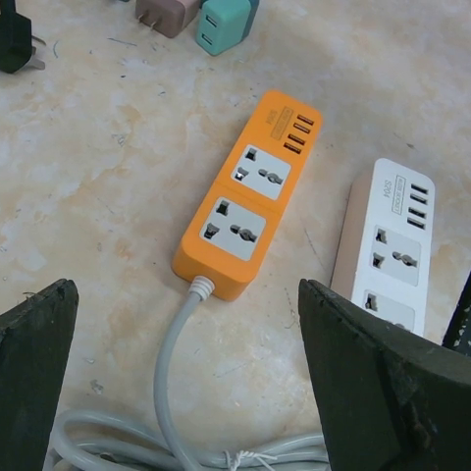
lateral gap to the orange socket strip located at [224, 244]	22 millimetres right
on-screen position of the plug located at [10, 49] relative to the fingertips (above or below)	above
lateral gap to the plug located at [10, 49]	122 millimetres left
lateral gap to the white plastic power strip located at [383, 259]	126 millimetres right
